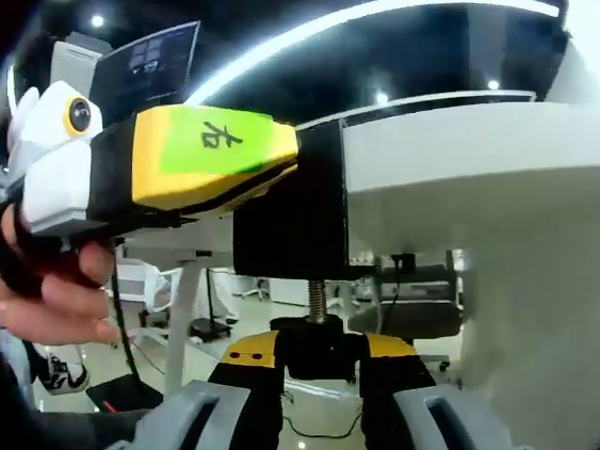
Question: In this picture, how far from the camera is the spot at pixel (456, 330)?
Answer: About 65 cm.

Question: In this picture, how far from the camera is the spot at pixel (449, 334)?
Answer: About 66 cm.

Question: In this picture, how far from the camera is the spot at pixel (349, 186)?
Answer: About 7 cm.

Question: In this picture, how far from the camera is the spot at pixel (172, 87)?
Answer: About 63 cm.

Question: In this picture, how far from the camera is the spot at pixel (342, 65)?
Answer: About 229 cm.

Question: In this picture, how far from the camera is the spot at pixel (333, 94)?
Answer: About 281 cm.

